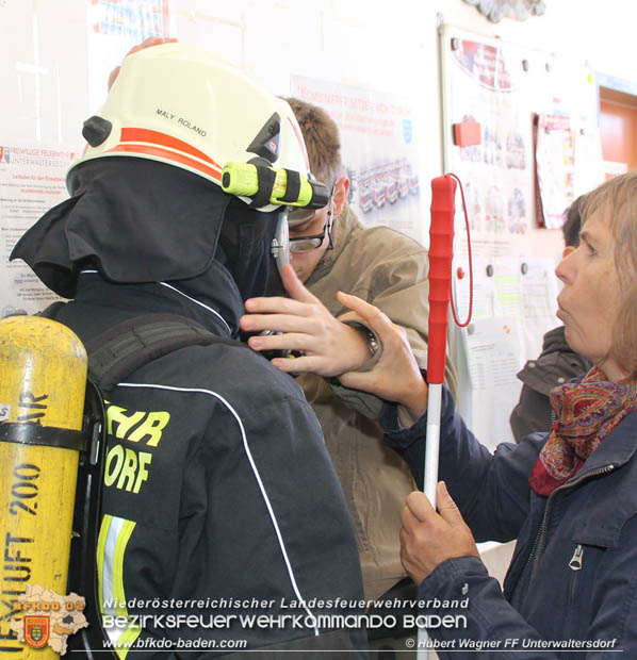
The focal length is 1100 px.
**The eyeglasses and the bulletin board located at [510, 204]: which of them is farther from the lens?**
the bulletin board

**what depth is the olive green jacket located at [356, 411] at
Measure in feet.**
around 5.5 ft

